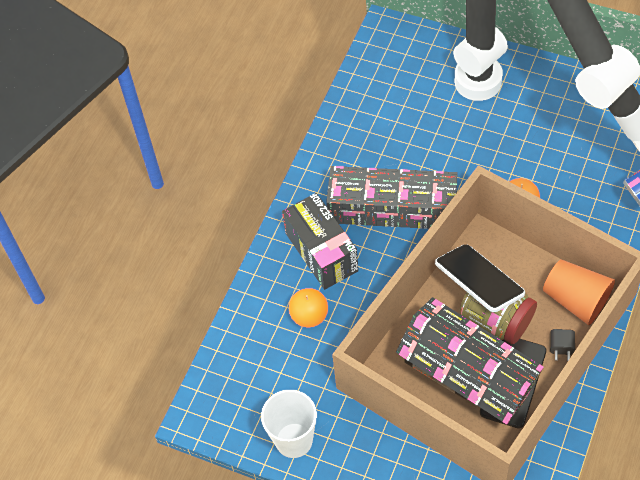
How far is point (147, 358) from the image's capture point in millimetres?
2666

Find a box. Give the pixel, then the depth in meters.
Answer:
(389, 196), 2.040 meters

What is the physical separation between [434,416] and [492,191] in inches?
16.23

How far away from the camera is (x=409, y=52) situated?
2274mm

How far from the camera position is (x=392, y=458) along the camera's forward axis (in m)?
1.878

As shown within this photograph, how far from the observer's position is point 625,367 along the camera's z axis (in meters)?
2.588

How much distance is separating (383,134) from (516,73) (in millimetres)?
269

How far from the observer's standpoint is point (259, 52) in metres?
3.077

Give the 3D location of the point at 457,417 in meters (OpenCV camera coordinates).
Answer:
(0.208, 0.268, 1.902)

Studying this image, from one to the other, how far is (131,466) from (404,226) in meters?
0.846

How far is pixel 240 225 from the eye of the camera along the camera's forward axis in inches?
111.15

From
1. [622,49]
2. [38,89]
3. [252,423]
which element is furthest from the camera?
[38,89]

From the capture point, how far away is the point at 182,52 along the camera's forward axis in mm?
3092

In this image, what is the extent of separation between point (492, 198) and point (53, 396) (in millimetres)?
1108

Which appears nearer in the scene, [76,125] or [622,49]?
[622,49]

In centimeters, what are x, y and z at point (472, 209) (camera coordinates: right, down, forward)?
(24.8, -5.0, 204.9)

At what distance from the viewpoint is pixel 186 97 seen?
3.020 metres

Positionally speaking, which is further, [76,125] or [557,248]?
[76,125]
